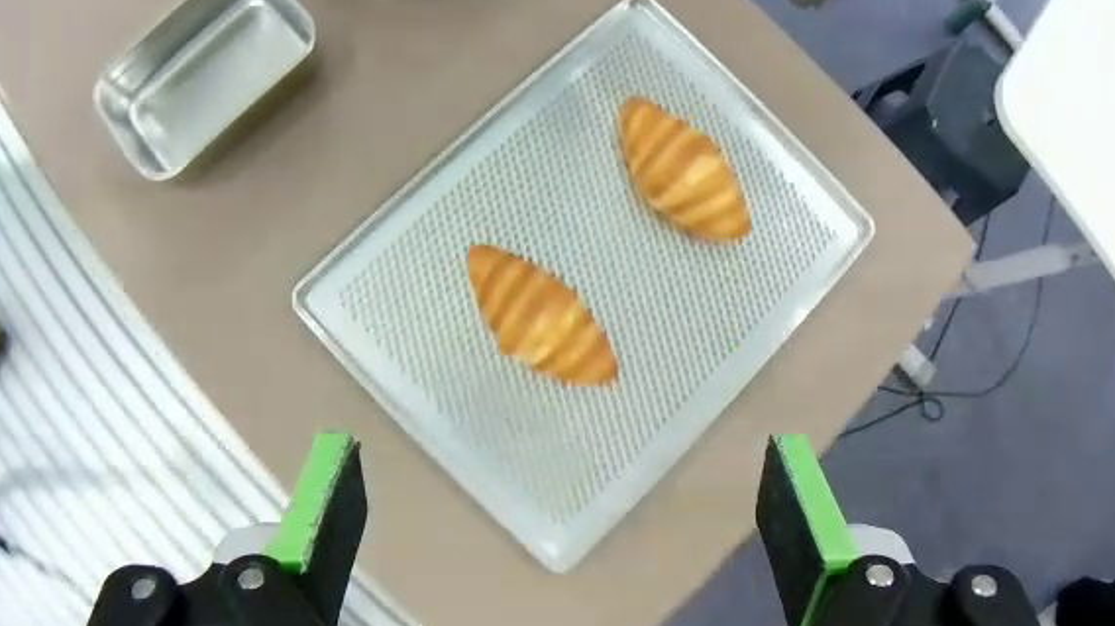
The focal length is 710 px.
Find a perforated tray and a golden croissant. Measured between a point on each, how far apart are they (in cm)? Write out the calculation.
Perforated tray: pixel (556, 460), depth ~ 54.1 cm
Golden croissant: pixel (544, 326), depth ~ 51.4 cm
Offset in the image plane ~ 11.0 cm
Depth offset = 54.1 - 51.4 = 2.7 cm
Distance = sqrt(offset in the image plane**2 + depth offset**2) = sqrt(11.0**2 + 2.7**2) = 11.3 cm
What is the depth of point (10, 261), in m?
0.64
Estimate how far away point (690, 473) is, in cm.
55.2
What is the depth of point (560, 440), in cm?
54.5
